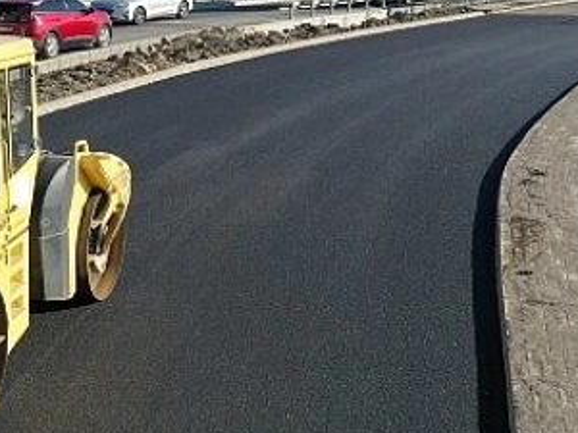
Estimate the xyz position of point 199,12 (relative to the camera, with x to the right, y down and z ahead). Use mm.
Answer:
(-3467, -7883, 45312)

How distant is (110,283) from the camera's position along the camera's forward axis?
33.2 ft

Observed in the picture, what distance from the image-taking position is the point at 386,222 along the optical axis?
12.9 meters

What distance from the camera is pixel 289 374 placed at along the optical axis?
28.3 feet

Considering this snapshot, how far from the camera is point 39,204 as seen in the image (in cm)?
835

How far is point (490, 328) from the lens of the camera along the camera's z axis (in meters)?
9.72

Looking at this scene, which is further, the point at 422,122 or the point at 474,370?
the point at 422,122

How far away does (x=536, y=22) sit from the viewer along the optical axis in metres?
39.7

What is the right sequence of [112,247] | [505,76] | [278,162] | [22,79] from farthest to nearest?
[505,76] > [278,162] > [112,247] > [22,79]

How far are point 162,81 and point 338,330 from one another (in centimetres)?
1406

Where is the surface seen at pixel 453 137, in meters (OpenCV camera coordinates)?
(2.43, -1.17, 17.68)

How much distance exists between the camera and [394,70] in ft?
83.4

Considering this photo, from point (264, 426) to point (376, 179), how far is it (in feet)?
24.3

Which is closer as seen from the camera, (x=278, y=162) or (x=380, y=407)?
(x=380, y=407)

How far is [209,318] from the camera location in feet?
31.9

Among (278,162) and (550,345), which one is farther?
(278,162)

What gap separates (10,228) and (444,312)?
401 cm

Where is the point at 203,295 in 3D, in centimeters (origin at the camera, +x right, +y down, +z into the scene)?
(-75, 69, 1029)

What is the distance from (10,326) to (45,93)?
1377 centimetres

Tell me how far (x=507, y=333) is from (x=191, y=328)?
2499 mm

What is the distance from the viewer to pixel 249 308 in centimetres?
999

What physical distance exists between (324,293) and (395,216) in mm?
2872

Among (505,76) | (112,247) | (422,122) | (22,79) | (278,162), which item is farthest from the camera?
(505,76)
